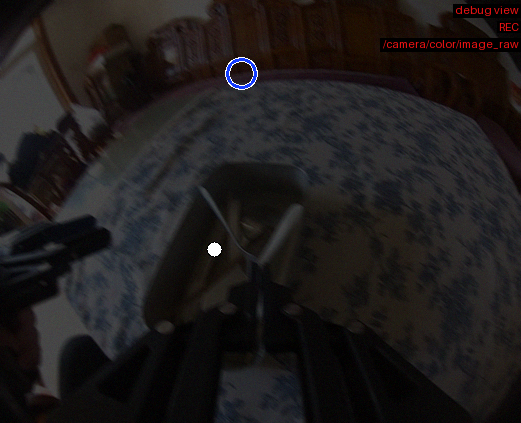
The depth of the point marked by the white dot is 9.0 in.
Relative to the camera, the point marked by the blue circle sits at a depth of 43.1 in.
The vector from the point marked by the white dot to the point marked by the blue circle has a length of 53.1 in.
